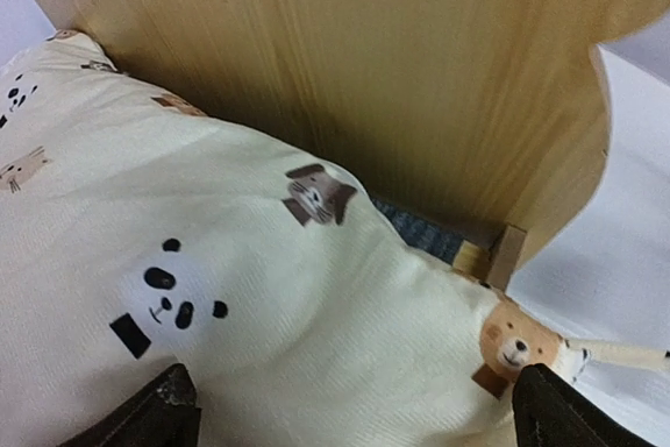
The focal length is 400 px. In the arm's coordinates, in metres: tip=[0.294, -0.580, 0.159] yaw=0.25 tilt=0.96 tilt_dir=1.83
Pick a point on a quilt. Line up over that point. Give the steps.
Quilt: pixel (234, 267)
Going straight down, the gripper lands at: (360, 393)
Gap right in the image ≈ -0.037 m
Gap up in the image ≈ 0.034 m
Image right, in the arm's axes = (cos(yaw), sin(yaw)) = (cos(0.25), sin(0.25)) = (0.969, 0.247)
Image up, in the arm's axes = (-sin(yaw), cos(yaw)) = (-0.247, 0.969)
Move = gap right × image right + gap up × image up = -0.037 × (0.969, 0.247) + 0.034 × (-0.247, 0.969) = (-0.044, 0.024) m
New position = tip + move = (0.294, -0.580) + (-0.044, 0.024) = (0.250, -0.556) m
Length of the move = √((-0.044)² + 0.024²) = 0.050 m
Already lined up (within 0.02 m)? 0.050 ≥ 0.02, so no
